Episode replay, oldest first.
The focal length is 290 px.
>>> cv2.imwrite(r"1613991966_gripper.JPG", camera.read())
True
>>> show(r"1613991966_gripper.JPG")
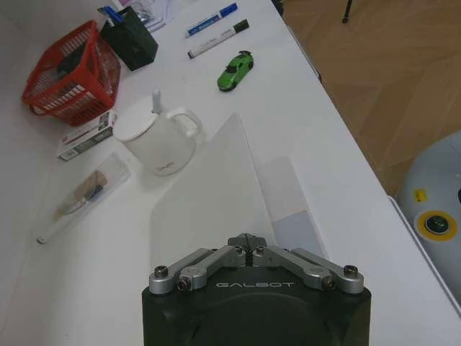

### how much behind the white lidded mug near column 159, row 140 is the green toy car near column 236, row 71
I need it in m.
Roughly 0.09 m.

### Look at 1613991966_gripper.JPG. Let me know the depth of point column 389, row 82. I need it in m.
I'd say 1.38 m.

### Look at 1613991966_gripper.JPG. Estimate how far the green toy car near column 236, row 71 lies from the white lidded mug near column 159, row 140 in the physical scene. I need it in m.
They're about 0.20 m apart.

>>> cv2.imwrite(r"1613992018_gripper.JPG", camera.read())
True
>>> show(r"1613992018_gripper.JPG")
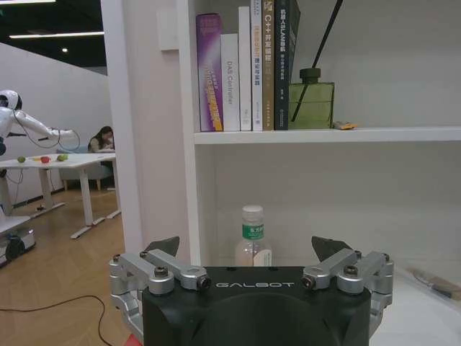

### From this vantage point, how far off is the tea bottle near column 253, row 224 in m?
About 0.52 m.

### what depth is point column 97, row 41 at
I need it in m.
It's roughly 5.38 m from the lens.

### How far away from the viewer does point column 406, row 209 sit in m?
About 0.71 m.

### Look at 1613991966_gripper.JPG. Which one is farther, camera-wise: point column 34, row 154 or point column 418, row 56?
I'd go with point column 418, row 56.

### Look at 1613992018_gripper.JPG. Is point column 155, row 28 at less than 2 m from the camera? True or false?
true

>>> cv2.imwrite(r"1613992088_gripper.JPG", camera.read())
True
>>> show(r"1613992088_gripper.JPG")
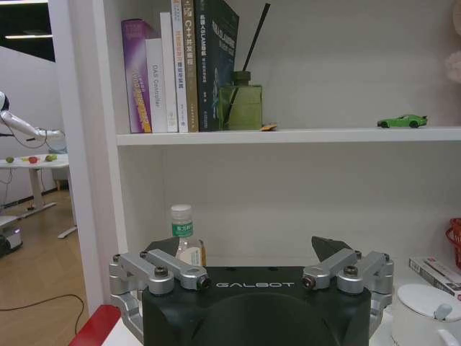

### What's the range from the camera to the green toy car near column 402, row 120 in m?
Estimated at 0.52 m.

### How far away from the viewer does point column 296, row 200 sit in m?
Its depth is about 0.73 m.

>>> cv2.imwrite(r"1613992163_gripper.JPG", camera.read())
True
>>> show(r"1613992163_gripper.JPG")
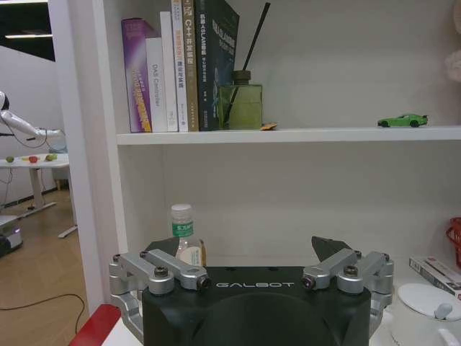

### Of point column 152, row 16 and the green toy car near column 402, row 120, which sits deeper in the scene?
It would be point column 152, row 16.

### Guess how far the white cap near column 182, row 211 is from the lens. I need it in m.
Its depth is about 0.53 m.

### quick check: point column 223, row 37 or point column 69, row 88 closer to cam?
Closer: point column 223, row 37

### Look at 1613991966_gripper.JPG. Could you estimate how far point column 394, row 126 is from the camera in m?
Its depth is about 1.22 m.

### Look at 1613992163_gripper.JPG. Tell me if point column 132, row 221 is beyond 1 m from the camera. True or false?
false

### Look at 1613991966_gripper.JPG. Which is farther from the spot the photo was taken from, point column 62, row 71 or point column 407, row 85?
That's point column 407, row 85.

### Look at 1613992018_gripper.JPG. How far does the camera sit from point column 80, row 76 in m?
It's 4.93 m away.

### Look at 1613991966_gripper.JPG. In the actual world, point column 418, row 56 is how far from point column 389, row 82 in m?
Roughly 0.21 m in a straight line.

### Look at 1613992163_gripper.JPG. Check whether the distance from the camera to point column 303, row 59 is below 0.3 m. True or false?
false

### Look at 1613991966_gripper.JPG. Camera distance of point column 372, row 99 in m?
Maybe 1.36 m.

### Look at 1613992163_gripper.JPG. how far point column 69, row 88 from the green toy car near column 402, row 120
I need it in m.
I'd say 0.77 m.

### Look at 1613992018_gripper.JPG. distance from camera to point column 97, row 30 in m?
Looks like 5.23 m.

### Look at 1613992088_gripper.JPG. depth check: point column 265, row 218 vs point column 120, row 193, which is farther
I think point column 265, row 218.

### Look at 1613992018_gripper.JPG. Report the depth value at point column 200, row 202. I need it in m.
Around 0.53 m.

